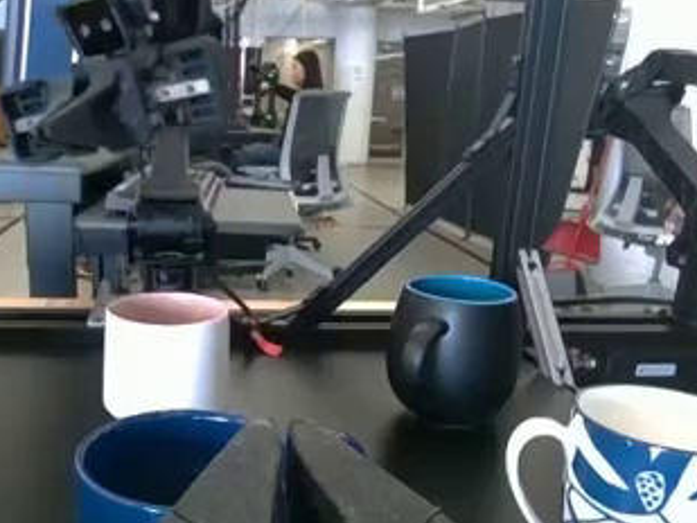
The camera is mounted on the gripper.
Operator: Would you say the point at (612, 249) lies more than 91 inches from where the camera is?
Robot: yes
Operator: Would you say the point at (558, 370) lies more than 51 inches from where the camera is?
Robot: no
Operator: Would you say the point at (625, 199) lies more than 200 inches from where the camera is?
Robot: no
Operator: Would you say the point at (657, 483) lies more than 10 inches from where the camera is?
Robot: yes
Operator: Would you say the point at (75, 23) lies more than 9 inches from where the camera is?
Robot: yes
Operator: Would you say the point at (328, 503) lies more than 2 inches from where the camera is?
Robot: yes
